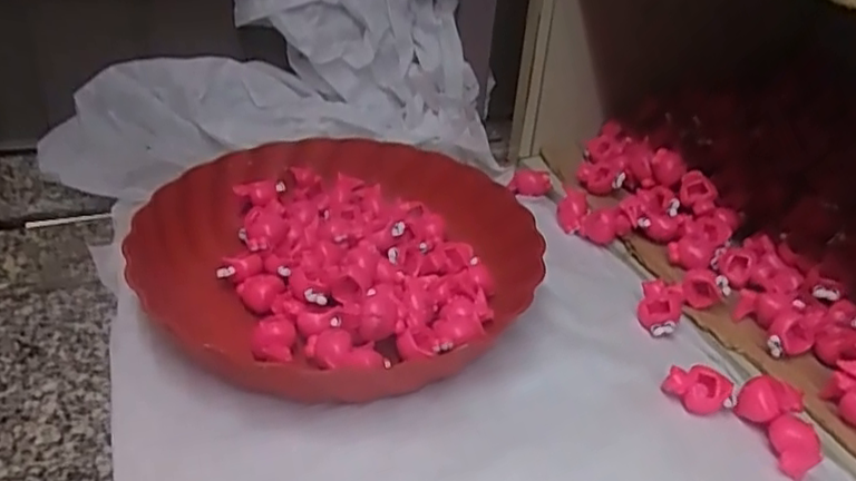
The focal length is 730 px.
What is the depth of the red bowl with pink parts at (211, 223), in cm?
48.1
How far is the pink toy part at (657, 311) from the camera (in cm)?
46.4
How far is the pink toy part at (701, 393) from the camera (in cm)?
40.5
